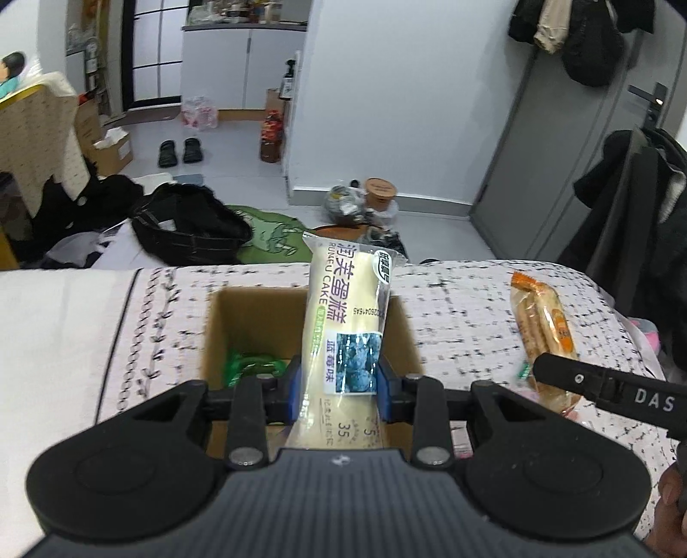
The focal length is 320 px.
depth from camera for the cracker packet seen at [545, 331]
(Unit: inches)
6.7 inches
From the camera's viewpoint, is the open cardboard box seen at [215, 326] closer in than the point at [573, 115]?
Yes
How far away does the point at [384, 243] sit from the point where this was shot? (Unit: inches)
41.9 inches
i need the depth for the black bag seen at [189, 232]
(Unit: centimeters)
86.2 centimeters
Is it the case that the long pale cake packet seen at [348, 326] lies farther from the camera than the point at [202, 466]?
Yes
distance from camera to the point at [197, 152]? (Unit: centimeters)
149.4 centimeters
